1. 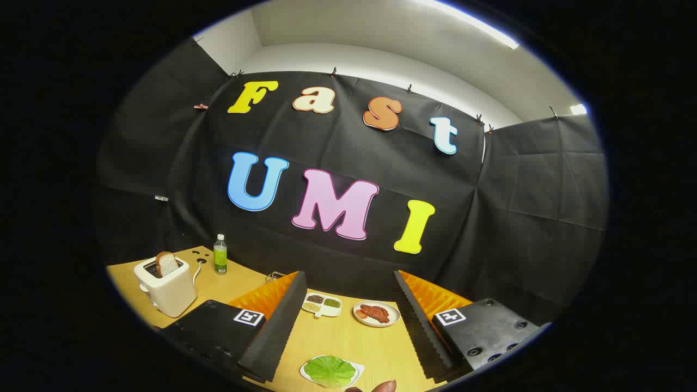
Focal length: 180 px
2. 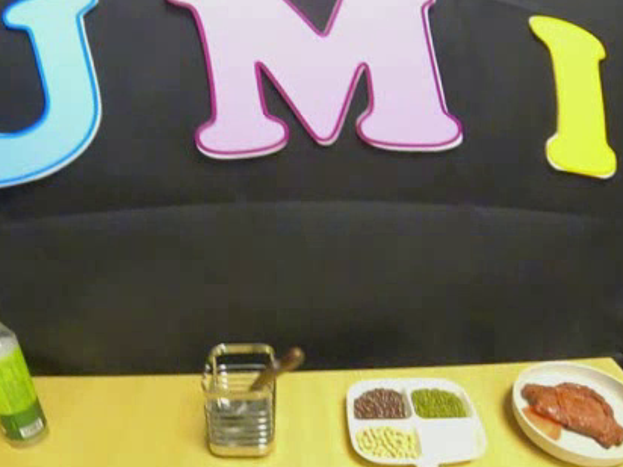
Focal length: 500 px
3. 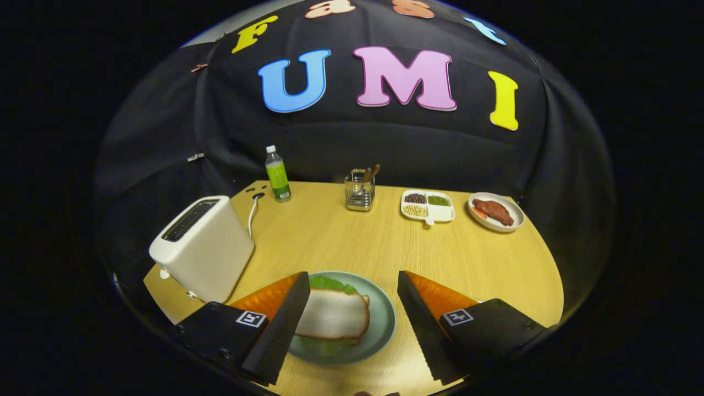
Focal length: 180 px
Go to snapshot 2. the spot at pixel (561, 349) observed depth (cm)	78
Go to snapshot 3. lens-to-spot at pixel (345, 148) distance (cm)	65
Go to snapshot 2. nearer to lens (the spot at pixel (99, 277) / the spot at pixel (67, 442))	spot at pixel (67, 442)
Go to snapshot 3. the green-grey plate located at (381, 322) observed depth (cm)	21
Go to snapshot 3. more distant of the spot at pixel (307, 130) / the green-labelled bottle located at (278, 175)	spot at pixel (307, 130)
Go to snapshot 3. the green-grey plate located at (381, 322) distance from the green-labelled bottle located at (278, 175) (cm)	54
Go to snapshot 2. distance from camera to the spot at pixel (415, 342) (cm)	73
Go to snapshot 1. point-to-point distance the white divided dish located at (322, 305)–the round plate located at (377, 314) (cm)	22
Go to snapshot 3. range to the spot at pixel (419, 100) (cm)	49
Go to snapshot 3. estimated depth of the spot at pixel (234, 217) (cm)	31
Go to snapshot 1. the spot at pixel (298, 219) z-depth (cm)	80
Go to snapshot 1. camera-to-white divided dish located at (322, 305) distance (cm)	60
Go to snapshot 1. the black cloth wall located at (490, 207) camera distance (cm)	77
